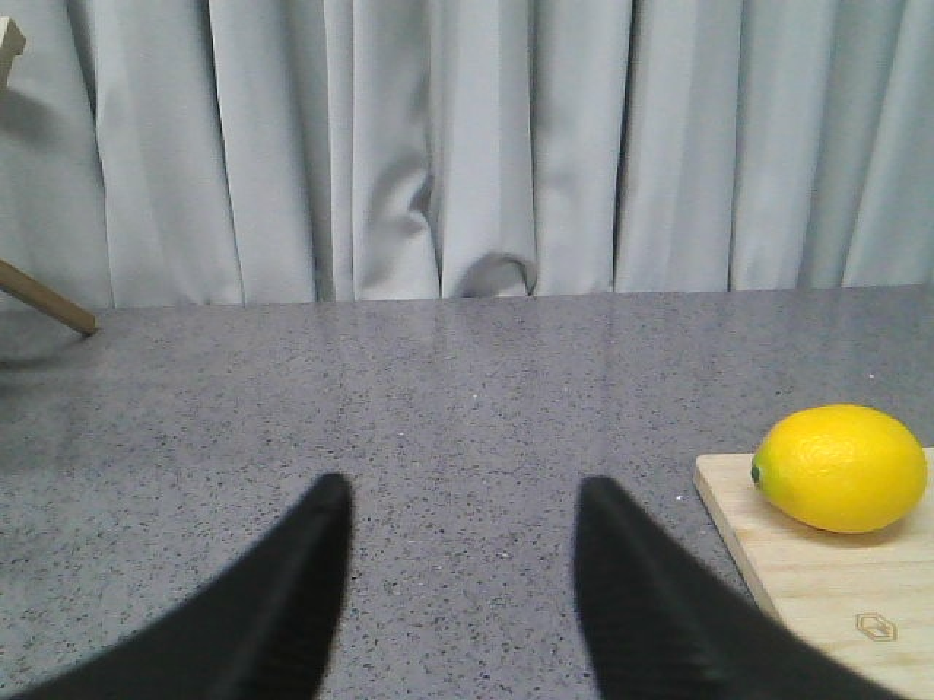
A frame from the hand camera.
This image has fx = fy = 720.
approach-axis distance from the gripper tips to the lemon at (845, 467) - 212 millimetres
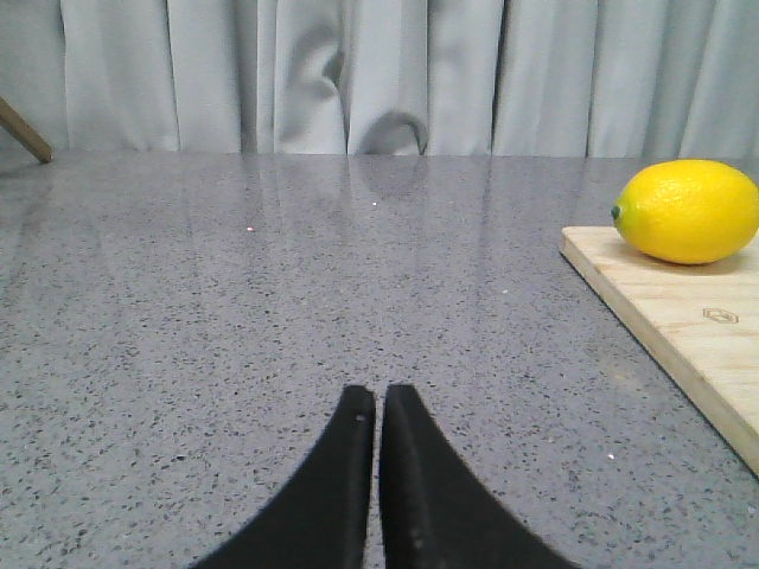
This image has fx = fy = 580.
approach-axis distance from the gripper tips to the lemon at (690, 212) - 228 millimetres
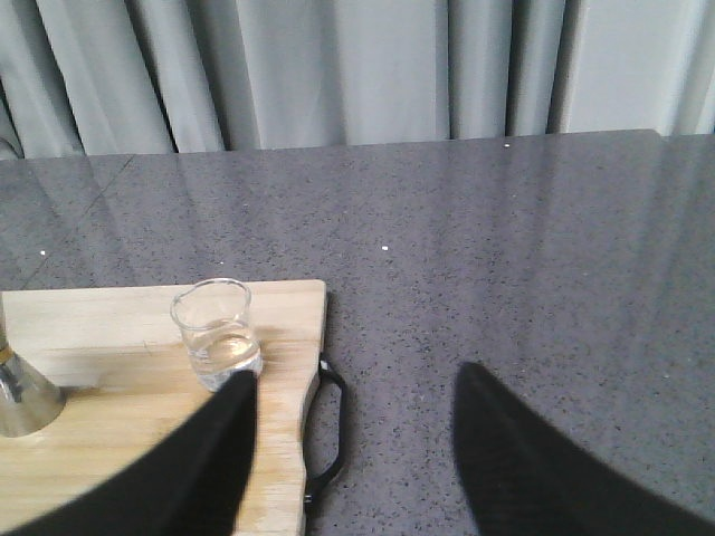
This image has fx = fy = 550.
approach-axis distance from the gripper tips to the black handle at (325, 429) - 189 millimetres
